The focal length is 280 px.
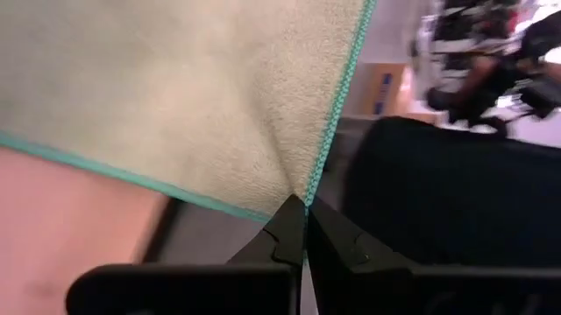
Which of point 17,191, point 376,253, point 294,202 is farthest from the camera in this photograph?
point 17,191

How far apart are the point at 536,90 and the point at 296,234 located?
49.2 cm

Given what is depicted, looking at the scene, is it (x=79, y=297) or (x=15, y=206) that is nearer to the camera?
(x=79, y=297)

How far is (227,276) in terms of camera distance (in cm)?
3.4

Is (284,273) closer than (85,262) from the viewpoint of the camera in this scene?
Yes

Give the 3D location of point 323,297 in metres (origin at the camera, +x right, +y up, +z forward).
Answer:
(0.011, -0.038, 0.079)

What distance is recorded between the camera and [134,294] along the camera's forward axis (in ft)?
0.112

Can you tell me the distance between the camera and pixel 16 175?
0.136 m

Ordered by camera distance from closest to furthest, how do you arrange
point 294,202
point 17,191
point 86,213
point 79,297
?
point 79,297
point 294,202
point 17,191
point 86,213

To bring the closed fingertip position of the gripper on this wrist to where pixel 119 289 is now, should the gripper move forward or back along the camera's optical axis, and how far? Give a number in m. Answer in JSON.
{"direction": "back", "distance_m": 0.076}

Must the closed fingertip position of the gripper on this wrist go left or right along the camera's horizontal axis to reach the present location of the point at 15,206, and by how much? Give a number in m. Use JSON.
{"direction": "left", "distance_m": 0.141}

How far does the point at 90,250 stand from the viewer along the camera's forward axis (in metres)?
0.171

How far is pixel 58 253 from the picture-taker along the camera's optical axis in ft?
0.515

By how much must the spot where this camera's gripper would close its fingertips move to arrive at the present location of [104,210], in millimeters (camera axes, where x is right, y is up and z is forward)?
(-120, -12, 65)

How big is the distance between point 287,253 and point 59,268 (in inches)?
6.49

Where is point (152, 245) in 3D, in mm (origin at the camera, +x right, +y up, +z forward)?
(-95, -63, 206)

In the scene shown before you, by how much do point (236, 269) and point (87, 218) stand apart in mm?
173

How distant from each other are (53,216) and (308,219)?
147 millimetres

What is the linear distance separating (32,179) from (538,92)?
0.556 meters

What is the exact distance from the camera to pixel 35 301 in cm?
15.2

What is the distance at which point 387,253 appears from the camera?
62 millimetres

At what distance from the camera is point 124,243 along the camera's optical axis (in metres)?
0.189

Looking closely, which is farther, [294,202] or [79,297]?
[294,202]

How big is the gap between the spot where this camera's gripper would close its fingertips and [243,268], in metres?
0.076

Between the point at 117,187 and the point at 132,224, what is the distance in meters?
0.029

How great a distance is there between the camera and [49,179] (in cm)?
14.7

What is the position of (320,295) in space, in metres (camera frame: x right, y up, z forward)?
(0.011, -0.039, 0.080)
